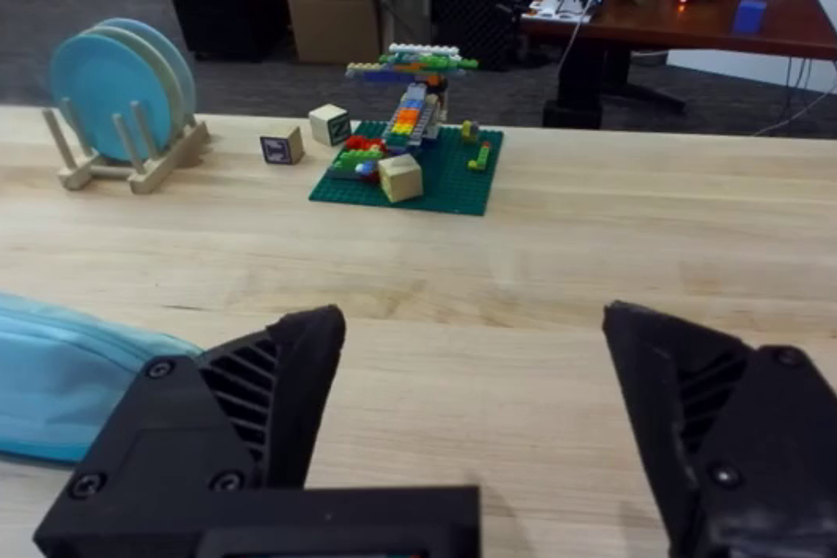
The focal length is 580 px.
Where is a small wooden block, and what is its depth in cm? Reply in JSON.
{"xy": [282, 150], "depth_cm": 56.3}
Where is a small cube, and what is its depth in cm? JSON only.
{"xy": [328, 119], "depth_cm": 58.5}
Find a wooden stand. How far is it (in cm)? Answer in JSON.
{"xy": [145, 172], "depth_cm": 53.2}
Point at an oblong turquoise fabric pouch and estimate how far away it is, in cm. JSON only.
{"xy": [51, 361], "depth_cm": 28.3}
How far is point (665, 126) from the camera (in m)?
2.55
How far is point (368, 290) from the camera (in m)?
0.43
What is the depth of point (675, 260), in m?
0.46
